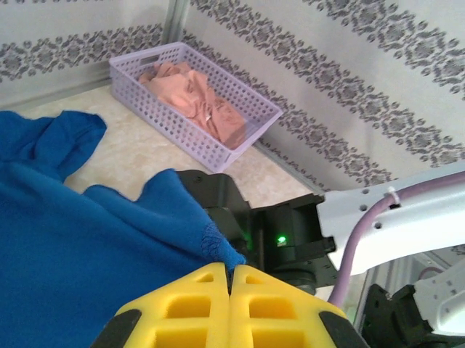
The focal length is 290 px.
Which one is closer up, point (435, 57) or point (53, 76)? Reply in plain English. Between point (435, 57) and point (53, 76), the one that comes first in depth is point (435, 57).
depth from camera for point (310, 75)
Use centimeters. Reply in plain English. The camera sees point (310, 75) at a depth of 64.0 centimetres.
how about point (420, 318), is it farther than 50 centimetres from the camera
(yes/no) No.
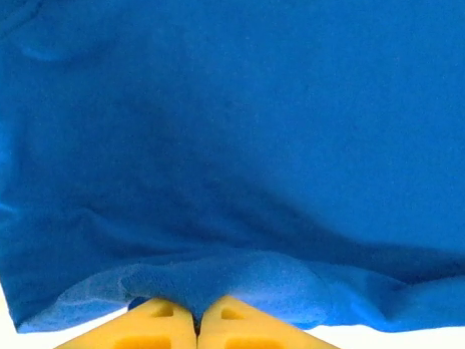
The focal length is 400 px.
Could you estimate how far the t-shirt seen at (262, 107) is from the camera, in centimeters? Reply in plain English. The t-shirt seen at (262, 107) appears at a camera distance of 28.3 centimetres.
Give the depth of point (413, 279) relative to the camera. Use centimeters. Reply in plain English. Point (413, 279) sits 33.9 centimetres from the camera.
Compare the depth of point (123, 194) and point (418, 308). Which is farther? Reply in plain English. Of point (123, 194) and point (418, 308), the more remote from the camera is point (418, 308).
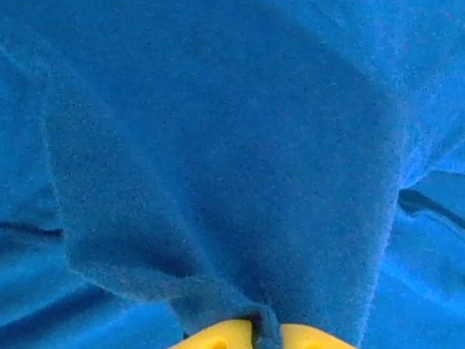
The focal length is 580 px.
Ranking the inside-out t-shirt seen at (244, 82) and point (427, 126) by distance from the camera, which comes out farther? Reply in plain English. Of the inside-out t-shirt seen at (244, 82) and point (427, 126), the more remote from the camera is point (427, 126).
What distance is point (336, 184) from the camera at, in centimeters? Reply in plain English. Point (336, 184) sits 19.4 centimetres from the camera.
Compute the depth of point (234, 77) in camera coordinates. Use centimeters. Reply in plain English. Measured from the camera, point (234, 77) is 19.5 centimetres away.
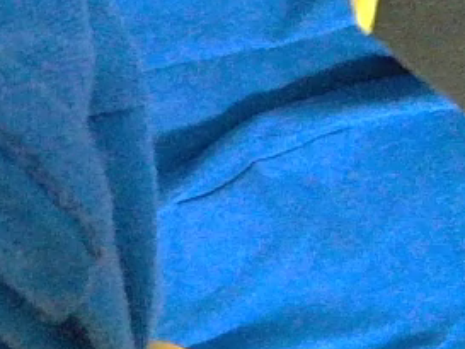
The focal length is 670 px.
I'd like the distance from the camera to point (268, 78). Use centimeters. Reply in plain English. The camera sees point (268, 78) at a depth of 22.0 centimetres.
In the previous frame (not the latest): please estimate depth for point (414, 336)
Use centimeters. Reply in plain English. The camera sees point (414, 336) at a depth of 32.7 centimetres.
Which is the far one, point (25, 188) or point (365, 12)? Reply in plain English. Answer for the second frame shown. Of point (25, 188) and point (365, 12), the one with the larger depth is point (365, 12).
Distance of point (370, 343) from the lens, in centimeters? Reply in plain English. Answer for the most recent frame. The picture puts point (370, 343) at a depth of 26.8 centimetres.
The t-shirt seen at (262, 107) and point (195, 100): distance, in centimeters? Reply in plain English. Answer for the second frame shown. Measured point to point, the t-shirt seen at (262, 107) and point (195, 100) are 4.9 centimetres apart.
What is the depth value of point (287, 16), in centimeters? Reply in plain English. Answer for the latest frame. The range from the camera to point (287, 16) is 21.3 centimetres.
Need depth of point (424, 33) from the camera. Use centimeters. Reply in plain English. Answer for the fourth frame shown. Looking through the camera, point (424, 33) is about 16.9 centimetres away.
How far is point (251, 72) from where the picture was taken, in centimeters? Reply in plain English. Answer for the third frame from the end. The z-distance from the camera to point (251, 72) is 28.0 centimetres.
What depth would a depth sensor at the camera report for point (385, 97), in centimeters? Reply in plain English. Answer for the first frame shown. The distance between the lens and point (385, 97) is 58.2 centimetres.
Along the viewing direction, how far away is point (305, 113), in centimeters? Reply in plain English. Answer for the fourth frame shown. The estimated depth of point (305, 113) from the camera is 22.4 centimetres.
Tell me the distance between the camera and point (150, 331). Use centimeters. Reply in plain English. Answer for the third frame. The estimated depth of point (150, 331) from the camera is 23.0 centimetres.
